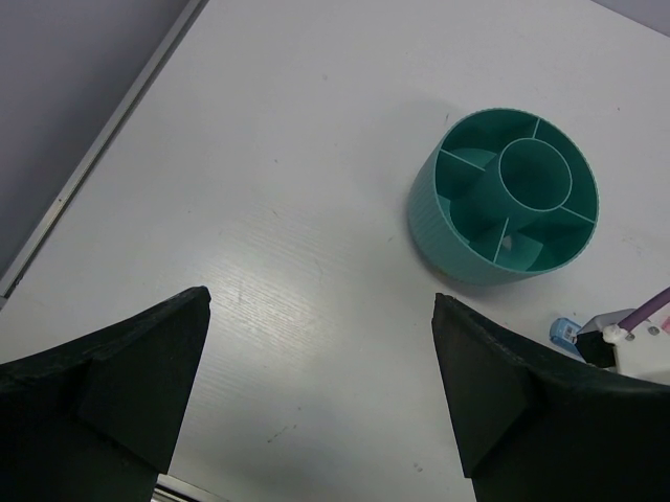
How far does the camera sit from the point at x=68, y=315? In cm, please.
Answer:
35.8
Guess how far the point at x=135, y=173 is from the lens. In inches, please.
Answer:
15.6
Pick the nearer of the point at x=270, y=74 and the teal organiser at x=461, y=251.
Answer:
teal organiser at x=461, y=251
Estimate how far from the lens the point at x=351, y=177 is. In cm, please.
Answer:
42.5
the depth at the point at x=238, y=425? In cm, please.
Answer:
35.4
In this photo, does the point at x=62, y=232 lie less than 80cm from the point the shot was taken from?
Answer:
Yep
